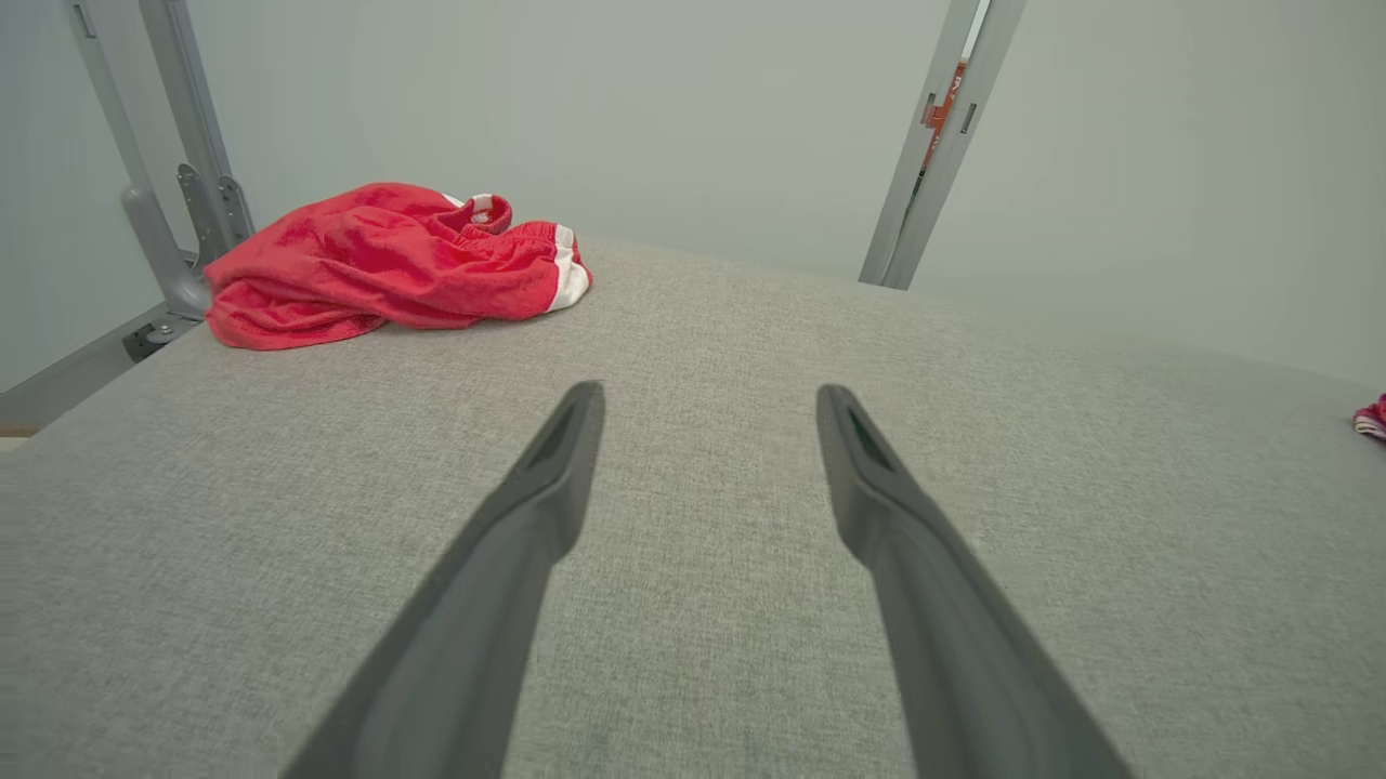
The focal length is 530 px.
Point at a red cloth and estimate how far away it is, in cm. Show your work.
Location: (402, 255)
Edges: (210, 280), (574, 237)
Apparent size = √((574 − 210)² + (280 − 237)²) = 367 px
True size ≈ 22.5 cm
Distance from the camera = focal length × true size / apparent size = 530 × 22.5 / 367 = 32.5 cm
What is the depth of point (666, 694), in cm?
16.9
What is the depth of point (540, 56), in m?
0.655
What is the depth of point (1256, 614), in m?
0.216
